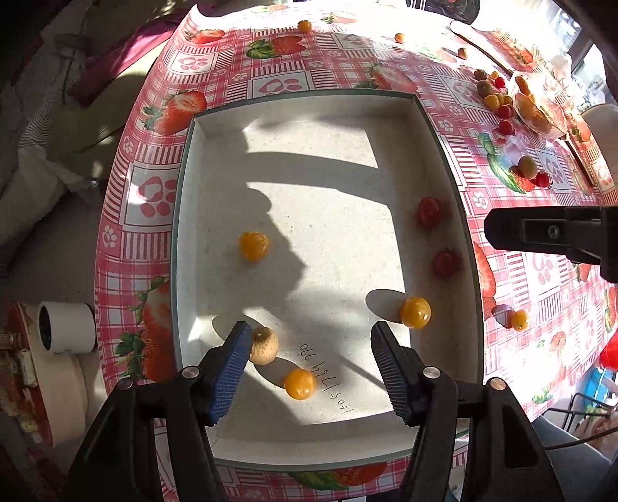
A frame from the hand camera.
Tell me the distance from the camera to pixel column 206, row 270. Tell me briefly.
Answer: Looks like 17.9 cm.
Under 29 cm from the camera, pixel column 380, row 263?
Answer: Yes
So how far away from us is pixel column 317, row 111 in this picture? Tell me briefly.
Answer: Close to 19.3 cm.
